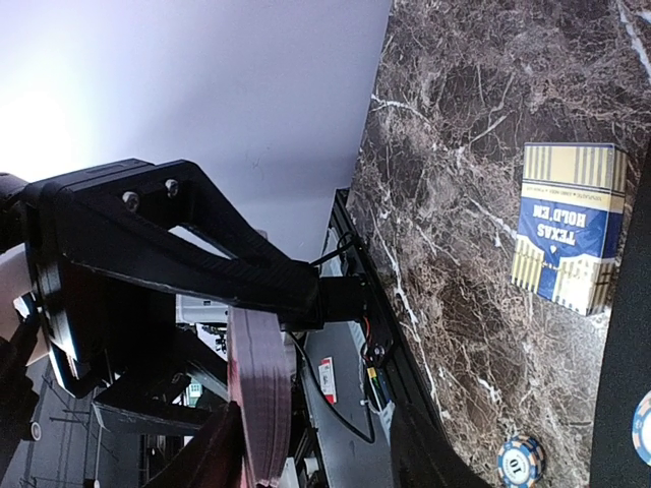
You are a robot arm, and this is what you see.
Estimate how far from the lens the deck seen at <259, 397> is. The distance between the lens and the deck seen at <259, 397> is 3.1 inches.
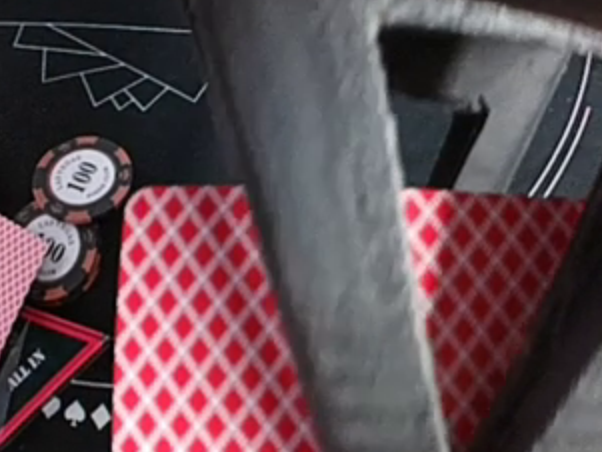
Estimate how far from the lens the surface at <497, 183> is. The distance between the lens and the surface at <497, 183> is 4.6 inches.
